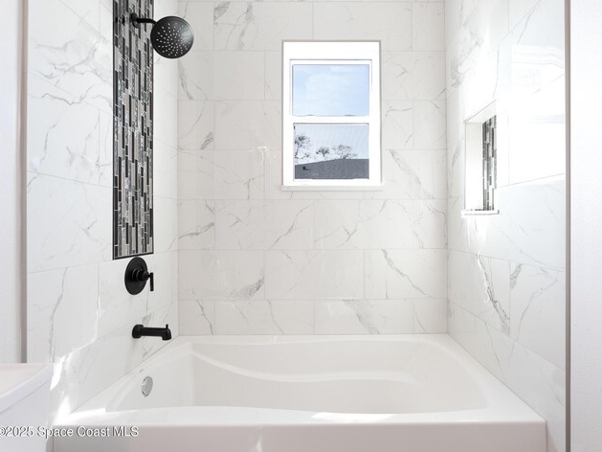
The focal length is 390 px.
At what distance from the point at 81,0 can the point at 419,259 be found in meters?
2.06

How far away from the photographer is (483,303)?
1.85m

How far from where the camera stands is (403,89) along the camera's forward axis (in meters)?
2.39

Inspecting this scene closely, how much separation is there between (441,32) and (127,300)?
232 centimetres

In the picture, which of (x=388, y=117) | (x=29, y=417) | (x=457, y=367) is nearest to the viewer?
(x=29, y=417)

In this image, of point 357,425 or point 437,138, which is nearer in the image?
point 357,425

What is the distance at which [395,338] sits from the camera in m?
2.32

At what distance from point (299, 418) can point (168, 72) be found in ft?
6.37

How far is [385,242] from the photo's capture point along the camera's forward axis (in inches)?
93.3

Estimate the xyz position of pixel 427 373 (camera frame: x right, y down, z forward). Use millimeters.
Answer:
(687, 804, 2140)

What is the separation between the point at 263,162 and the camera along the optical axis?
7.83 ft

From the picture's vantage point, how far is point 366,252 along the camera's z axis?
2373mm

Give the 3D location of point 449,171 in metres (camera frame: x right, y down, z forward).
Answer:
(0.88, -0.32, 2.33)

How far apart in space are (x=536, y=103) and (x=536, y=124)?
0.07 meters

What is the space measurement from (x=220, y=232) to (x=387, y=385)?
4.30ft

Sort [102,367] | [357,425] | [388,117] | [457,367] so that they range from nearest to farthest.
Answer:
[357,425] → [102,367] → [457,367] → [388,117]

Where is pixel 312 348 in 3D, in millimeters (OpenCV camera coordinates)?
(67, 715, 2306)

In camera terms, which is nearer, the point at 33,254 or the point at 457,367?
the point at 33,254

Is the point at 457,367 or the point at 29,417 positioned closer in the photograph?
the point at 29,417

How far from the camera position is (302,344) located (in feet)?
7.57

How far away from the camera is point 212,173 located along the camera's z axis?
239 cm

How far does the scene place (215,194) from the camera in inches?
94.1

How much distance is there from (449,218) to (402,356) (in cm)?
86
